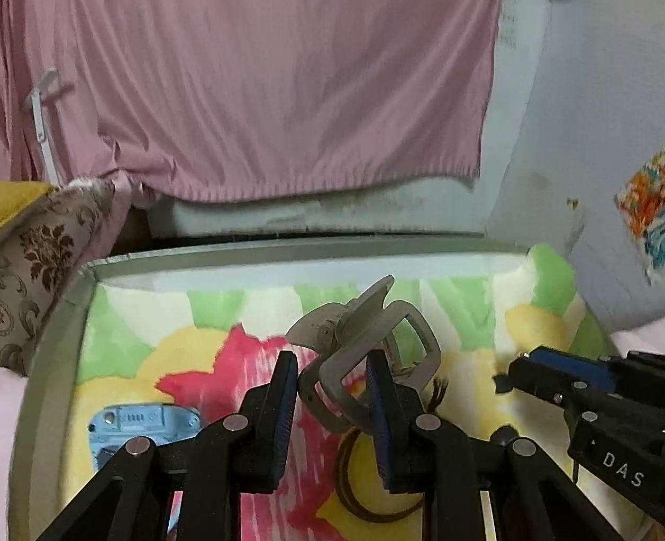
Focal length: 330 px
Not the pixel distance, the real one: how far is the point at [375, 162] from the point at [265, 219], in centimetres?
45.3
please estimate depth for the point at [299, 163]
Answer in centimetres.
104.0
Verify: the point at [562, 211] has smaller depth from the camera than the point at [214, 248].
no
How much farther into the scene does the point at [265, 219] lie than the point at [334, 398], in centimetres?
107.2
